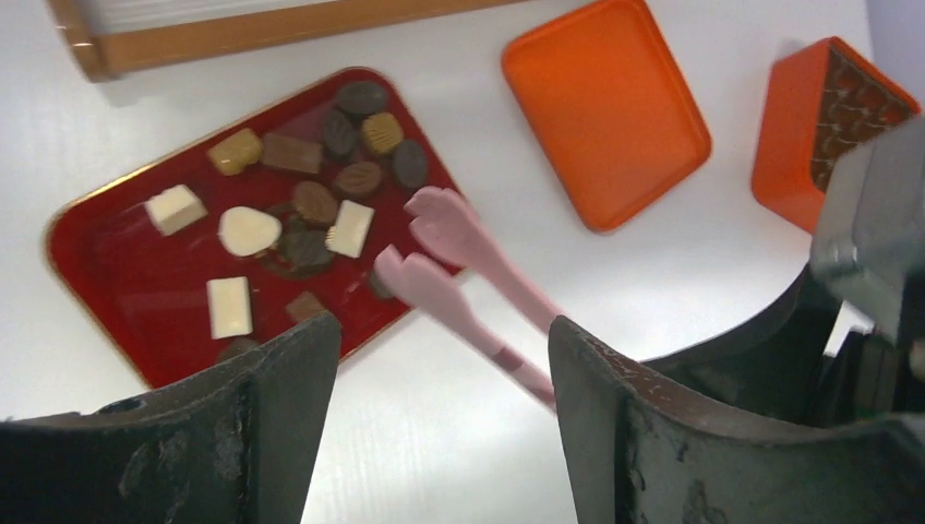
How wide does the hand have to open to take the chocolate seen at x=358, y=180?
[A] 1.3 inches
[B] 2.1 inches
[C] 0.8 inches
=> A
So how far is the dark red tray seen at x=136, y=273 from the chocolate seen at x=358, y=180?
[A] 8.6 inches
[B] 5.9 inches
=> B
